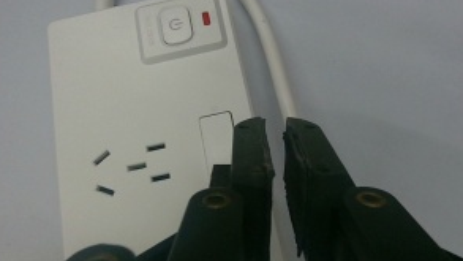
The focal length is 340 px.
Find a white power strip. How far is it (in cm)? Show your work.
Location: (152, 102)
Edges: (56, 129), (249, 113)
Size in pixels = √((249 - 56)² + (129 - 113)²) = 194 px
Real size ≈ 8.4 cm
Distance from the camera = focal length × real size / size in pixels = 340 × 8.4 / 194 = 14.7 cm
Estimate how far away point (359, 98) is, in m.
0.165
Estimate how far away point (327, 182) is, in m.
0.076
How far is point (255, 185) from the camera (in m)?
0.076
